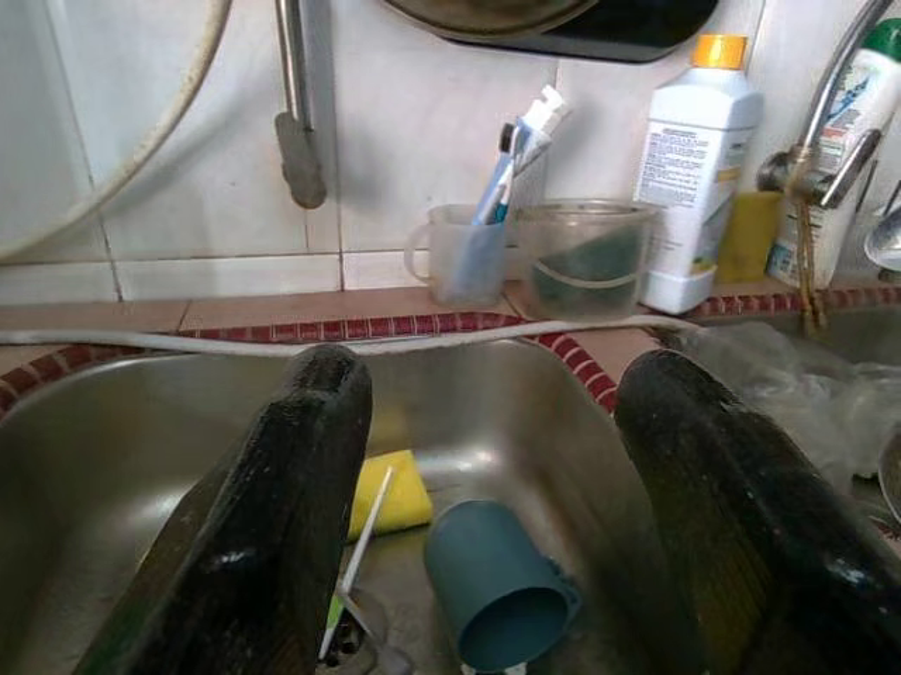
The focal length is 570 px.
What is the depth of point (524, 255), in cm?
47.2
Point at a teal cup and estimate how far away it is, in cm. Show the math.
Position in the image: (496, 582)
Edges: (448, 622), (535, 547)
Size in the image = √((535 − 448)² + (622 − 547)²) = 115 px
Real size ≈ 7.6 cm
Distance = focal length × real size ÷ size in the image = 570 × 7.6 ÷ 115 = 37.7 cm
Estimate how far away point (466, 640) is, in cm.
36.4
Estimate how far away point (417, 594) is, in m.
0.43
